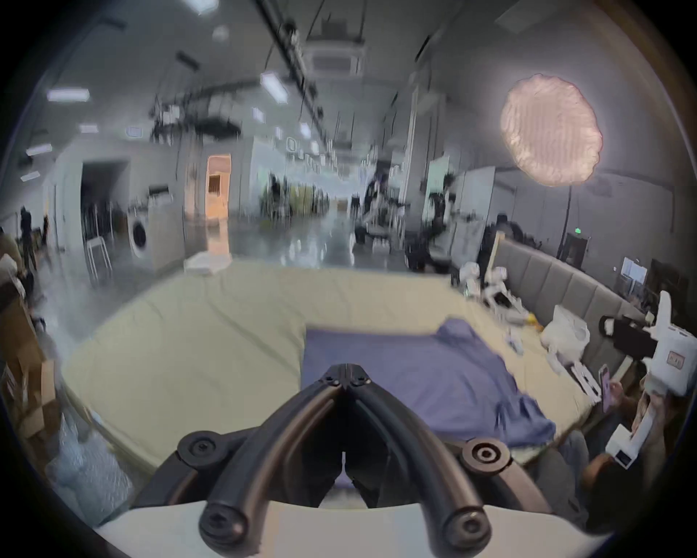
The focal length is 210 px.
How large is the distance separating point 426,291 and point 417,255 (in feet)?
6.102

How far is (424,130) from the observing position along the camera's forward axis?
4.916 meters

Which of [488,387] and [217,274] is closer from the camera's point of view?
[488,387]

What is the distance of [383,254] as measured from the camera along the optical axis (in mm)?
3652

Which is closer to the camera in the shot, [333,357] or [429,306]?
[333,357]

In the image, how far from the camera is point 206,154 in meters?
5.168

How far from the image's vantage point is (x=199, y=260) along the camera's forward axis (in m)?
0.967

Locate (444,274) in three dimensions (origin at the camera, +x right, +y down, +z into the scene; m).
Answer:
(1.435, -0.086, 2.871)

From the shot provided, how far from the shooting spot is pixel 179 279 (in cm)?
78.1

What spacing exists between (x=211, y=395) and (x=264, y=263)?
889 millimetres

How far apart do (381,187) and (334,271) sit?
3.423 meters

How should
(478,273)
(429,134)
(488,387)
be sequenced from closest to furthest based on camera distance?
(488,387) → (478,273) → (429,134)

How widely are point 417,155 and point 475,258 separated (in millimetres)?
4239

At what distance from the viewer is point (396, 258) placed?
3.461 metres

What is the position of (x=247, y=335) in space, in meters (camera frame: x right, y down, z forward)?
(-0.298, 0.163, 0.541)

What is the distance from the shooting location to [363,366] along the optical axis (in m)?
0.503

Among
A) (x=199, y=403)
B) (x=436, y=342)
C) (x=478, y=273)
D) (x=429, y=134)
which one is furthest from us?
(x=429, y=134)

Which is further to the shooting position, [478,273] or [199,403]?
[478,273]

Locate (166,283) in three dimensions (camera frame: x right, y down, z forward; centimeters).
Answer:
(-86.9, 1.8, 73.0)

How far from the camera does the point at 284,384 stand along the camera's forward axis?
0.410 meters

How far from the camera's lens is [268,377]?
0.421 m

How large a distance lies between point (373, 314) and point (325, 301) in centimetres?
19.6

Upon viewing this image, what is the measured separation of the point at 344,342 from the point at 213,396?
1.248 feet
